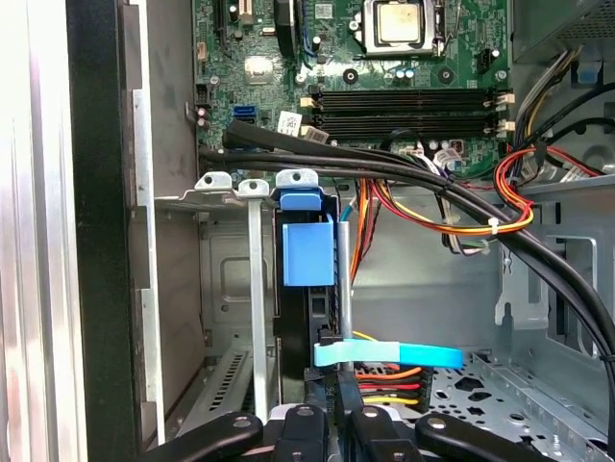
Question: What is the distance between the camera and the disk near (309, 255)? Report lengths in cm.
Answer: The camera is 15.7 cm from the disk near (309, 255).

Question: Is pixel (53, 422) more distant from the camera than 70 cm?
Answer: No

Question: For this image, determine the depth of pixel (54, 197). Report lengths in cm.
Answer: Roughly 31.1 cm.

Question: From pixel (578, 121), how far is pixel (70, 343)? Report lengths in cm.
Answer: Around 45.9 cm, point to point.

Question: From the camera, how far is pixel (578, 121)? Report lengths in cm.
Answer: Roughly 30.8 cm.

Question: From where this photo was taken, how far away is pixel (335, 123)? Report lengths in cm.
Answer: 29.0 cm or so.

